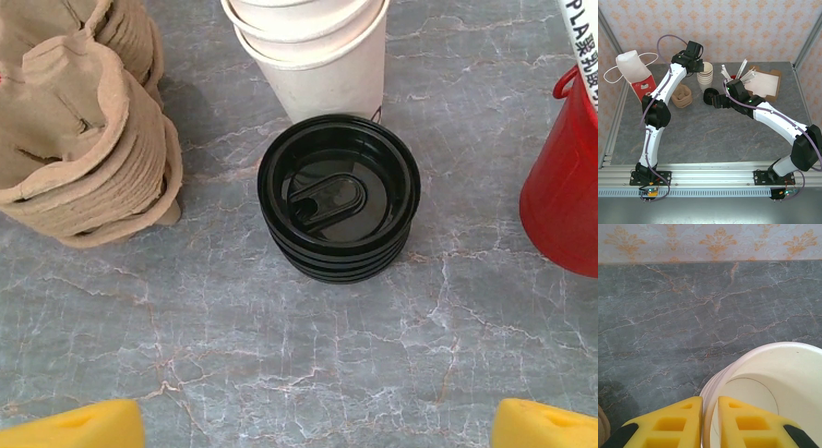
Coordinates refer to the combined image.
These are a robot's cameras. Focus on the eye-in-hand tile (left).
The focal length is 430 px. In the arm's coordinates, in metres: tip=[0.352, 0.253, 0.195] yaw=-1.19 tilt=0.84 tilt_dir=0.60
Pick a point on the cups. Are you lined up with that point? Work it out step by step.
Cups: at (311, 49)
Spot straight below the gripper: (386, 418)
Error right in the picture ≈ -0.020 m
Error up in the picture ≈ 0.191 m
Picture right, in the arm's axes = (cos(yaw), sin(yaw)) = (cos(-1.19), sin(-1.19)) = (0.372, -0.928)
Picture up, in the arm's axes = (-sin(yaw), cos(yaw)) = (0.928, 0.372)
Move = error right × picture right + error up × picture up = -0.020 × (0.372, -0.928) + 0.191 × (0.928, 0.372) = (0.170, 0.090) m
New position = tip + move = (0.352, 0.253) + (0.170, 0.090) = (0.522, 0.343) m
Length of the move = √(0.170² + 0.090²) = 0.192 m
Lined up (within 0.02 m)? 0.192 ≥ 0.02, so no
